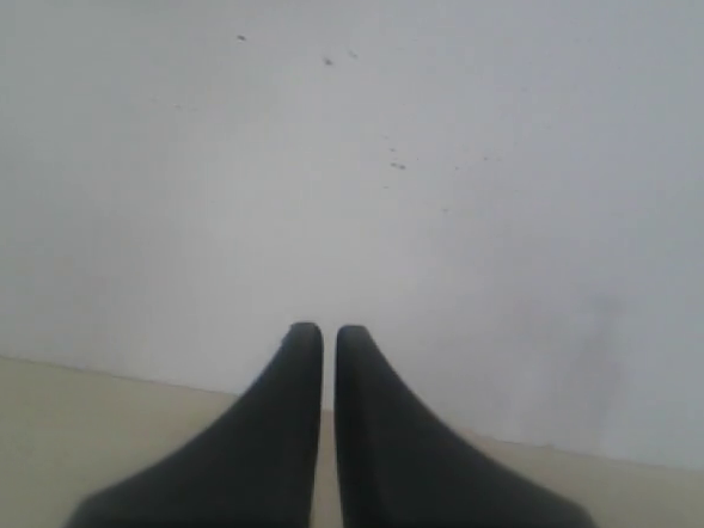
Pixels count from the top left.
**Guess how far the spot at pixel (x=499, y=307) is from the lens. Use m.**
0.709

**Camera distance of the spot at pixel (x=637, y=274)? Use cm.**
69.9

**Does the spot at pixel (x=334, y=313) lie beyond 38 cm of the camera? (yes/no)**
Yes

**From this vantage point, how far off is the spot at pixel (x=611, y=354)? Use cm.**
73.4

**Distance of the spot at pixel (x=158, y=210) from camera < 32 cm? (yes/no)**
No

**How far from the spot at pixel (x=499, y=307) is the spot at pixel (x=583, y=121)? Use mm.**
231

